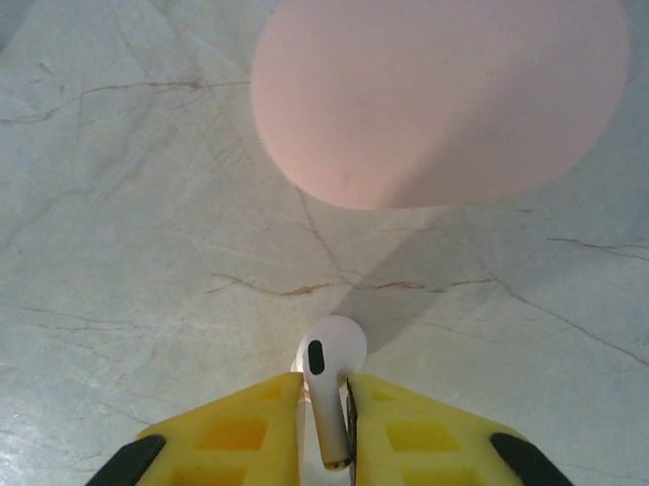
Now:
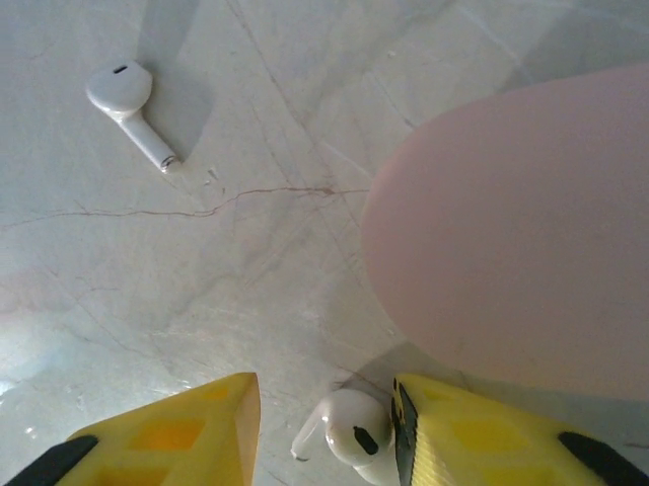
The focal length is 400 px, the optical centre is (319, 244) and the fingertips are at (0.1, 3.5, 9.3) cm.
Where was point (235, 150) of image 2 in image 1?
[77, 39]
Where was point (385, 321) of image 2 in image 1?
[259, 215]
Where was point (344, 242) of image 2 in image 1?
[213, 139]
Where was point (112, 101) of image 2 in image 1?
out of view
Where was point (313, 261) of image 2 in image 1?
[180, 163]
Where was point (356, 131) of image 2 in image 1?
[223, 21]
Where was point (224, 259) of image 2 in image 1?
[66, 173]
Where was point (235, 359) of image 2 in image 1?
[84, 294]
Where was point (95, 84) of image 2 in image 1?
out of view
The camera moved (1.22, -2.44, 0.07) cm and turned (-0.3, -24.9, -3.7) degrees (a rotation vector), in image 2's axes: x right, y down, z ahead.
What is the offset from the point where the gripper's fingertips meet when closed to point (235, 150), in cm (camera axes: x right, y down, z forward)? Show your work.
Match in image 1: (77, 39)
Lens distortion: small
Corrected for the turn = (77, 39) rotated by (0.3, 24.9, 3.7) degrees = (286, 56)
Disparity in y = 56 - 150 = -94 px
Pixels from centre = 56 - 244 = -188 px
Depth = (focal length * move down - pixels from centre * move ahead) / disparity = (400 * (-2.44) - (-188) * 0.07) / (-94) = (-976 - (-13.16)) / (-94) = -962.84 / (-94) = 10.2 cm
Right of the camera = (x - centre x) * depth / focal length = (235 - 319) * 10.2 / 400 = -2.1 cm
Down from the camera = (y - centre y) * depth / focal length = (150 - 244) * 10.2 / 400 = -2.4 cm
Offset = (right, down, depth) - fingertips = (-2.1, -2.4, 10.2) - (0.1, 3.5, 9.3) = (-2.2, -5.9, 0.9) cm
If I closed now, would that point be between the fingertips? no
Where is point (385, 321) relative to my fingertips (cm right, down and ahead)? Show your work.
Match in image 1: (259, 215)
Lens distortion: small
Corrected for the turn = (259, 215) rotated by (0.3, 24.9, 3.7) degrees = (439, 214)
Disparity in y = 214 - 321 = -107 px
Pixels from centre = 214 - 244 = -30 px
Depth = (focal length * move down - pixels from centre * move ahead) / disparity = (400 * (-2.44) - (-30) * 0.07) / (-107) = (-976 - (-2.1)) / (-107) = -973.9 / (-107) = 9.1 cm
Right of the camera = (x - centre x) * depth / focal length = (385 - 319) * 9.1 / 400 = 1.5 cm
Down from the camera = (y - centre y) * depth / focal length = (321 - 244) * 9.1 / 400 = 1.8 cm
Offset = (right, down, depth) - fingertips = (1.5, 1.8, 9.1) - (0.1, 3.5, 9.3) = (1.4, -1.7, -0.2) cm
If I closed now, would that point be between the fingertips? maybe
